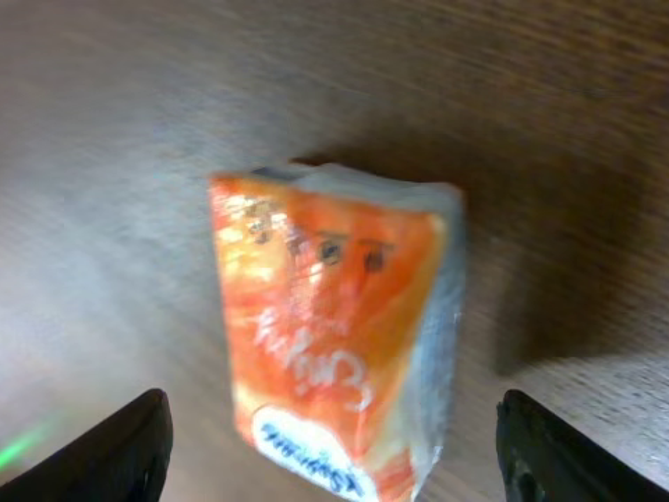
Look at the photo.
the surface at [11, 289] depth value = 0.226 m.
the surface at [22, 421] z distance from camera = 0.284 m.
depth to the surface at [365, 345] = 0.087 m.
